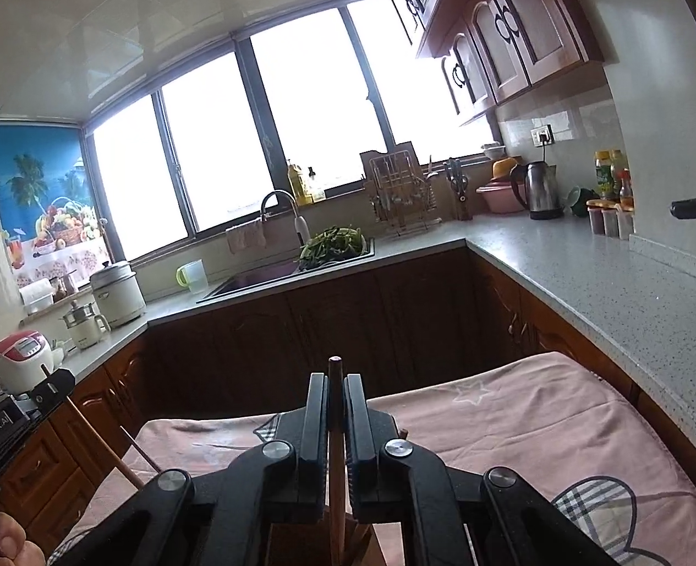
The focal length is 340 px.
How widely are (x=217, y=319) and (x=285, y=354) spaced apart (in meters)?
0.33

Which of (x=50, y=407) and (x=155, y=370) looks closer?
(x=50, y=407)

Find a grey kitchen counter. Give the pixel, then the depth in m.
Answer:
(599, 276), 0.561 m

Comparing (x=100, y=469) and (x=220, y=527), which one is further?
(x=100, y=469)

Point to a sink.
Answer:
(258, 276)

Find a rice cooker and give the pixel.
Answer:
(19,358)

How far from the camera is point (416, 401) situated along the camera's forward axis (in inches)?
19.01

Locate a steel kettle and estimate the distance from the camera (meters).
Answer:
(539, 190), 1.130 meters

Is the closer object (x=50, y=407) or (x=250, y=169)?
(x=50, y=407)

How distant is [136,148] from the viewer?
1890 mm

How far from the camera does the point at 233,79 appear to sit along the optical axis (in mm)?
1763

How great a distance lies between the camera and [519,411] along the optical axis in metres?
0.39

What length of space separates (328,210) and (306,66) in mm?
937

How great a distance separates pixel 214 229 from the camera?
1978 mm

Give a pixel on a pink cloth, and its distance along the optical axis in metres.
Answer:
(517, 430), 0.358 metres

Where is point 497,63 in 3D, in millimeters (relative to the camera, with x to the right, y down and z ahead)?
(541, -785, 941)

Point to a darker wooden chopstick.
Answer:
(336, 485)

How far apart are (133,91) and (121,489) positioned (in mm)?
2420

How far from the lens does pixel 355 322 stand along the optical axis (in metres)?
1.31

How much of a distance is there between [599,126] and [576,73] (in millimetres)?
352

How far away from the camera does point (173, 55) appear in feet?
5.30

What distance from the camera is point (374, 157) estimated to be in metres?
1.61

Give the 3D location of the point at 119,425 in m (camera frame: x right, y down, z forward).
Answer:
(-0.901, 0.560, 1.034)
